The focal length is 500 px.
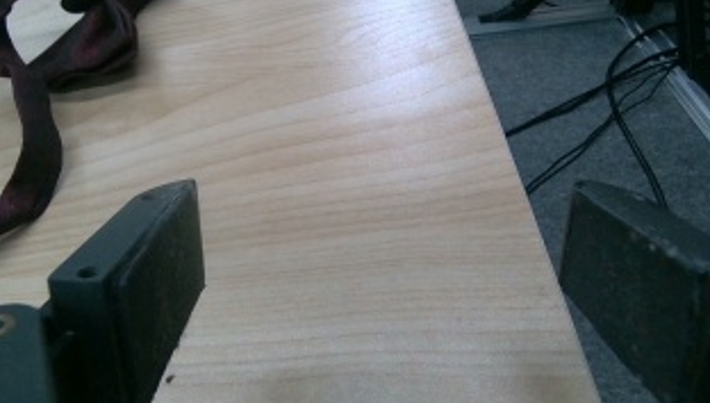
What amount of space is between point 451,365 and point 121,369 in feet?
0.251

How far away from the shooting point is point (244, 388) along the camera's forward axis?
0.121 meters

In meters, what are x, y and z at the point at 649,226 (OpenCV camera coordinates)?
(0.046, 0.004, 0.078)

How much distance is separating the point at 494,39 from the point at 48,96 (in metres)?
1.243

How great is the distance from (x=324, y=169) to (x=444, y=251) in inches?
1.95

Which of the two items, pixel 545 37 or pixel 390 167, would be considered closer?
pixel 390 167

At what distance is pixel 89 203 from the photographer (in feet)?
0.547

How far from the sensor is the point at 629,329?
8.0 cm

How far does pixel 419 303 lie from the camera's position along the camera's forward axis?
129 millimetres

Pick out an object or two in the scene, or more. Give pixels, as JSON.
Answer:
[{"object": "bow tie", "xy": [76, 37]}]

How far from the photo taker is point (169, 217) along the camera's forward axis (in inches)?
3.27

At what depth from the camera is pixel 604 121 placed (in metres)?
1.045

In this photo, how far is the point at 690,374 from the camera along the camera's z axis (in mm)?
68

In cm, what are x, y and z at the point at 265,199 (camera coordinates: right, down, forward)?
(-2.9, -0.1, 15.8)

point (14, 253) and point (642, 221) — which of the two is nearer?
point (642, 221)

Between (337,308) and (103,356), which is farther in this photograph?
(337,308)

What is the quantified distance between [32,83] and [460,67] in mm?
168

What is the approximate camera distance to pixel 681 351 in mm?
69
